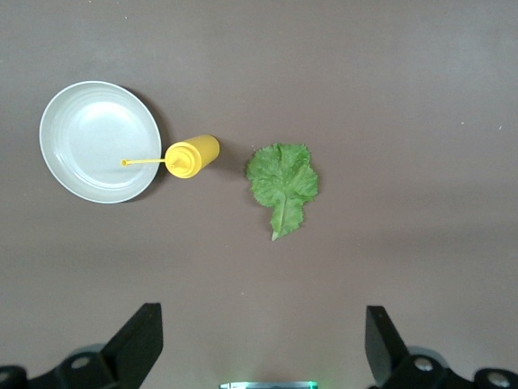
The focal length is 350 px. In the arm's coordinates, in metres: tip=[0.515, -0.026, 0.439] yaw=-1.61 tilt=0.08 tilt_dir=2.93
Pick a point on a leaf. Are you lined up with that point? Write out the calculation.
Leaf: pixel (282, 178)
Going straight down, the gripper lands at: (283, 174)
Gap right in the image ≈ -0.002 m
Gap up in the image ≈ -0.007 m
Image right, in the arm's axes = (cos(yaw), sin(yaw)) = (cos(-1.61), sin(-1.61)) = (-0.039, -0.999)
Image up, in the arm's axes = (-sin(yaw), cos(yaw)) = (0.999, -0.039)
Move = gap right * image right + gap up * image up = -0.002 * (-0.039, -0.999) + (-0.007) * (0.999, -0.039) = (-0.007, 0.002) m
New position = tip + move = (0.515, -0.026) + (-0.007, 0.002) = (0.508, -0.024) m
Distance to move = sqrt((-0.007)^2 + 0.002^2) = 0.007 m
Lined up (within 0.02 m)? 0.007 < 0.02, so yes
